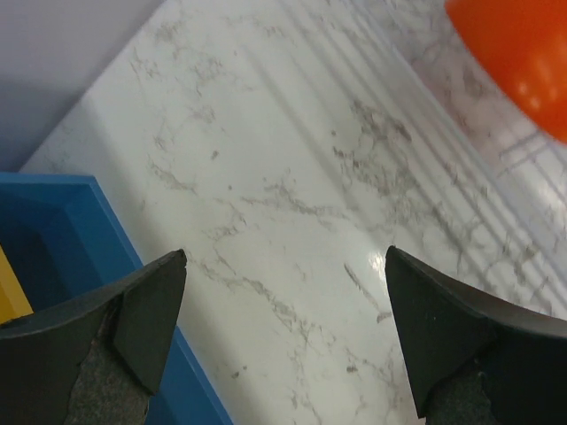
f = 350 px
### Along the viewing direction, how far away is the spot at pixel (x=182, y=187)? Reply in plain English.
It's 37.7cm away.

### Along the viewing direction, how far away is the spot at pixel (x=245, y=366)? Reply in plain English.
It's 36.4cm away.

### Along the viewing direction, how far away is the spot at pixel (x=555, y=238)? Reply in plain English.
It's 26.1cm away.

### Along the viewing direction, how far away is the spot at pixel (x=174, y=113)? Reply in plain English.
It's 37.4cm away.

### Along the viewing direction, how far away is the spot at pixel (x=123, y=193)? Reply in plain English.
It's 40.6cm away.

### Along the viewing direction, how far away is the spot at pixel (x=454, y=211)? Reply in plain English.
It's 28.4cm away.

